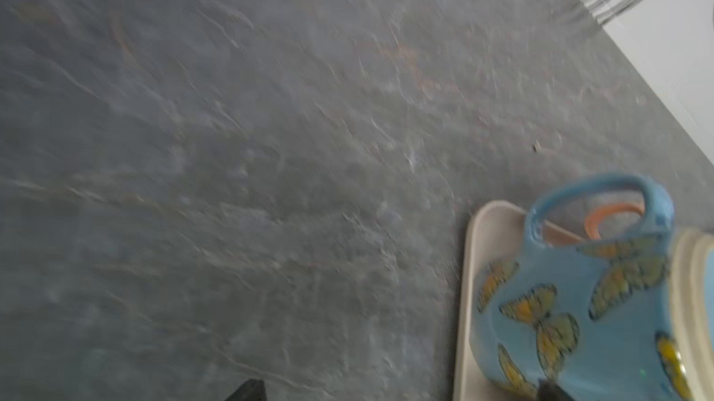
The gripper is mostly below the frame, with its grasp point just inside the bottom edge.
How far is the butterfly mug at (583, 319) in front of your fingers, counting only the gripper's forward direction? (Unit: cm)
4.3 centimetres
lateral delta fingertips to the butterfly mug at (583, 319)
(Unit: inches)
Right: 3.3 inches
